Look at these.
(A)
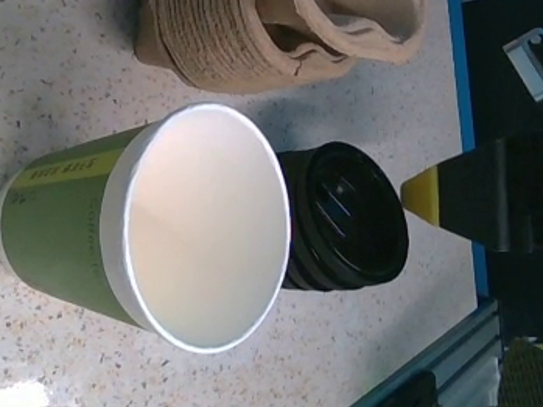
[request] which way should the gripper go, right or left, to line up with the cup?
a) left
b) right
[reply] a
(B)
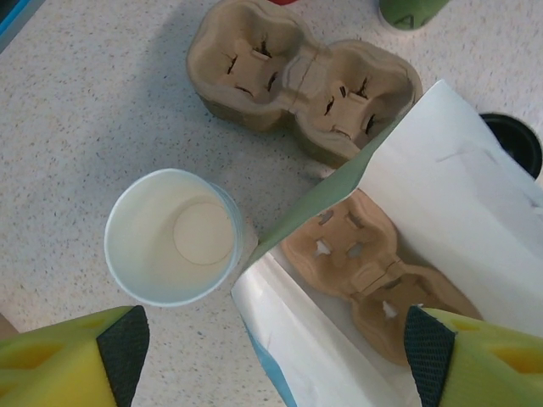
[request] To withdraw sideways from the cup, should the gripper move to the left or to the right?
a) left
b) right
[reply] b
